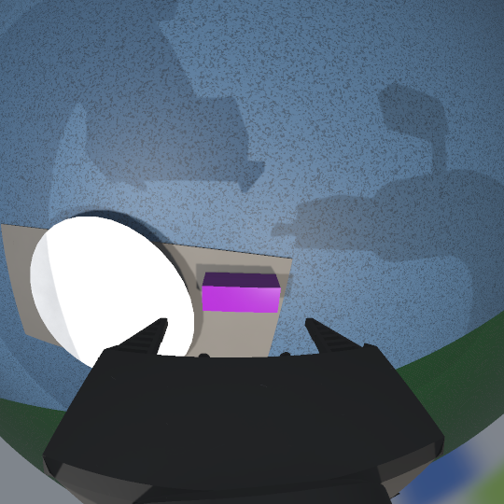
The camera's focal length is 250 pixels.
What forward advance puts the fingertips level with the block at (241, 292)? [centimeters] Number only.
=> 12
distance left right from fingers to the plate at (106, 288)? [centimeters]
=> left: 17
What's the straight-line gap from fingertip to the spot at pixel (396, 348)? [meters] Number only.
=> 0.38
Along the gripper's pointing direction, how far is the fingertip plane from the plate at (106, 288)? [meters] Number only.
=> 0.17
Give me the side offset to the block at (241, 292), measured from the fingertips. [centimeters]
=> right: 1
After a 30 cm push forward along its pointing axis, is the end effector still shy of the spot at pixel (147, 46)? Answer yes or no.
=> no
